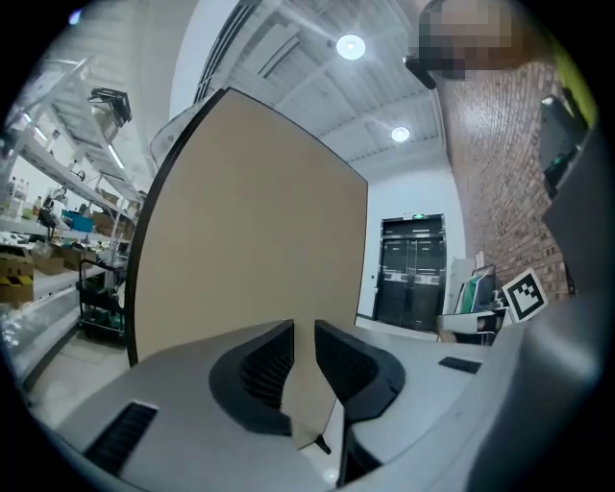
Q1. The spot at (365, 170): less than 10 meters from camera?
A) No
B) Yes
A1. B) Yes

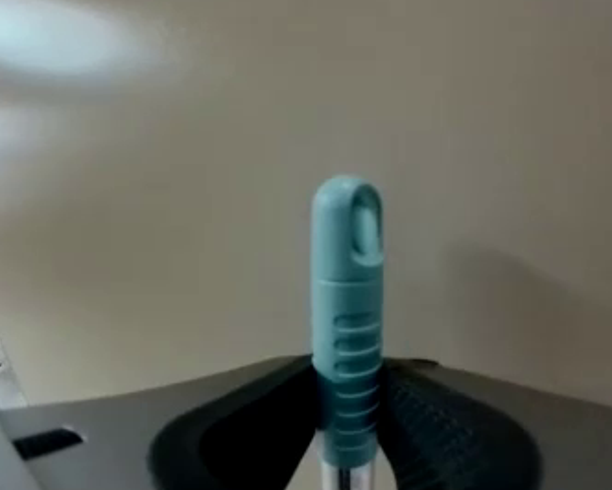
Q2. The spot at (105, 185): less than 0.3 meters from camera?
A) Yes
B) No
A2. A) Yes

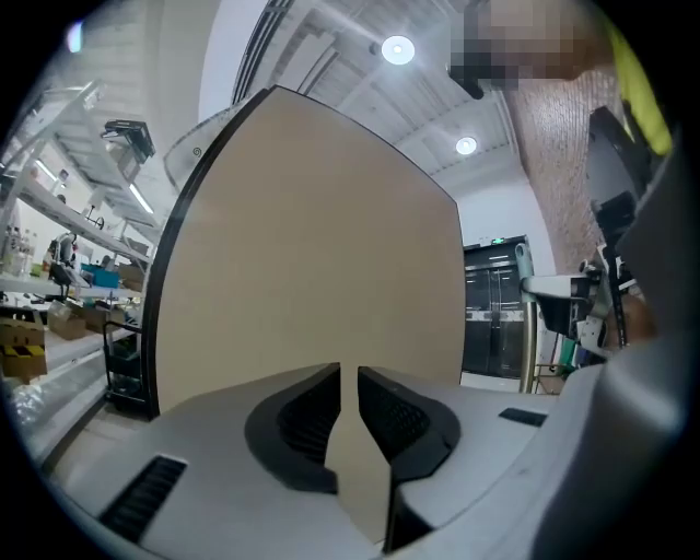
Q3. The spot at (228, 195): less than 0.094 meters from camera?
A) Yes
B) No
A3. B) No

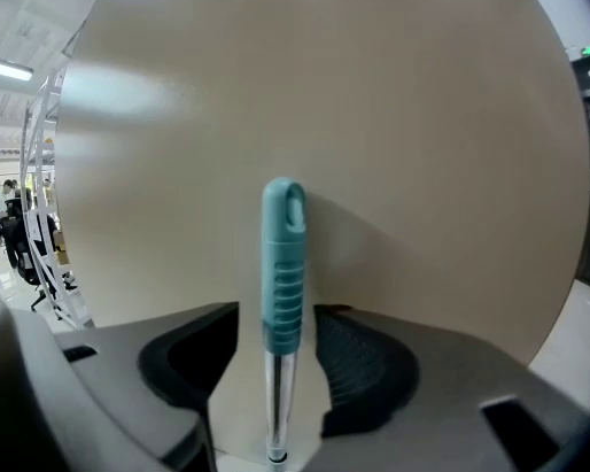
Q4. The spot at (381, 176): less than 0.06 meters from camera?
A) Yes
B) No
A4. B) No

